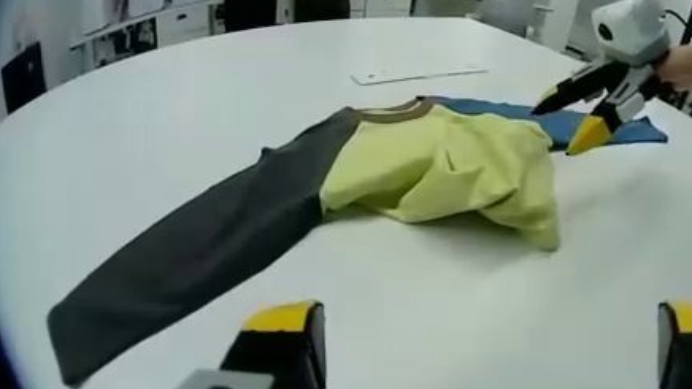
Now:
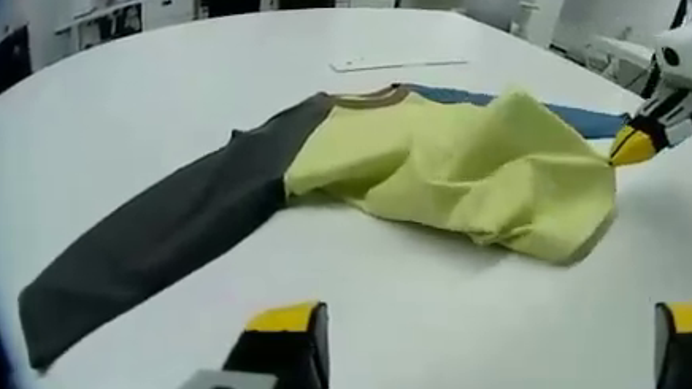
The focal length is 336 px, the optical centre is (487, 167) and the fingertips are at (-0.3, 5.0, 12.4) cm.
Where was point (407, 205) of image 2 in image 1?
[436, 213]
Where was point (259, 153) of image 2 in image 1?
[292, 170]
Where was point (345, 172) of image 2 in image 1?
[376, 184]
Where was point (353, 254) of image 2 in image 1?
[388, 264]
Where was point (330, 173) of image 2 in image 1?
[363, 187]
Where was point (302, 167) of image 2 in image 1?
[335, 183]
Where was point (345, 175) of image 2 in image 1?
[376, 188]
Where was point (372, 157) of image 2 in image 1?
[401, 169]
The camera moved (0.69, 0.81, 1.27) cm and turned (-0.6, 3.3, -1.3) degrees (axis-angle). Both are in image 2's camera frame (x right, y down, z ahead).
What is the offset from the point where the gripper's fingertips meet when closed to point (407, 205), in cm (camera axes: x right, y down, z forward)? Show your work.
In image 1: (436, 213)
Lens distortion: too large to triangulate
Depth ≈ 25.0 cm
Right of the camera ≈ -6.2 cm
Down from the camera ≈ 2.9 cm
Offset = (right, down, depth) - fingertips = (-6.2, 2.9, 25.0) - (-0.3, 5.0, 12.4) = (-5.9, -2.1, 12.6) cm
Would the fingertips close on that exact spot? no
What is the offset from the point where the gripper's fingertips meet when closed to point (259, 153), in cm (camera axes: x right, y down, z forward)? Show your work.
In image 1: (292, 170)
Lens distortion: too large to triangulate
Depth ≈ 26.6 cm
Right of the camera ≈ -21.8 cm
Down from the camera ≈ -1.3 cm
Offset = (right, down, depth) - fingertips = (-21.8, -1.3, 26.6) - (-0.3, 5.0, 12.4) = (-21.5, -6.3, 14.2) cm
Would the fingertips close on that exact spot? no
